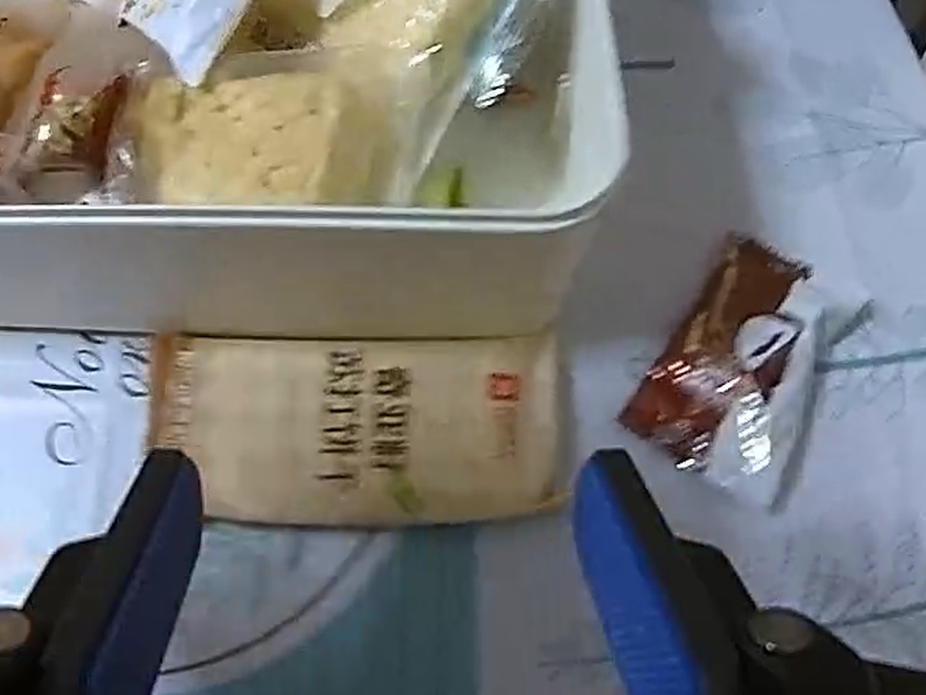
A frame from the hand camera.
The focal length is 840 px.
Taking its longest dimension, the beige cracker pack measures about 5.0 inches.
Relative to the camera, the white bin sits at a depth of 8.2 inches.
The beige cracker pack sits 9.4 inches from the camera.
